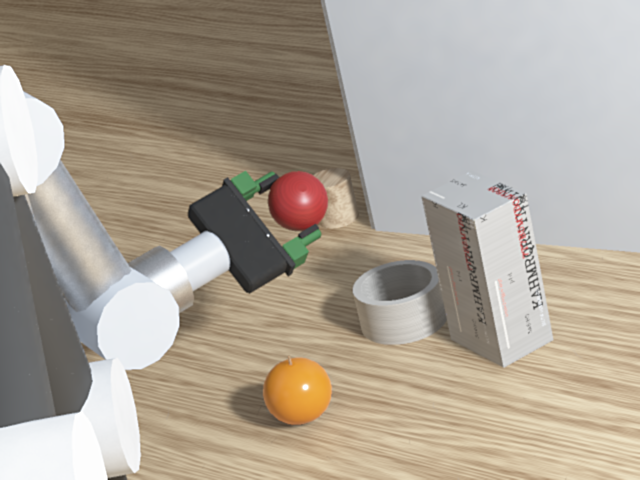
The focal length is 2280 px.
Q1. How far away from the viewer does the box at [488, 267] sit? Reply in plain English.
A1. 2.24 m from the camera.

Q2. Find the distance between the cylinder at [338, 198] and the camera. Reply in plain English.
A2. Roughly 2.62 m from the viewpoint.

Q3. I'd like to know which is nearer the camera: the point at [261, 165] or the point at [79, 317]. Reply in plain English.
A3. Going with the point at [79, 317].

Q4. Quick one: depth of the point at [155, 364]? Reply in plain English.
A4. 2.44 m from the camera.

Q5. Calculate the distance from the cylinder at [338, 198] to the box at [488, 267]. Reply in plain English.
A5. About 0.41 m.

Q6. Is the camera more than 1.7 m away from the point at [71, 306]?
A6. yes

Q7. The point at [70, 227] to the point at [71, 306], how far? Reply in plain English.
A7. Close to 0.10 m.

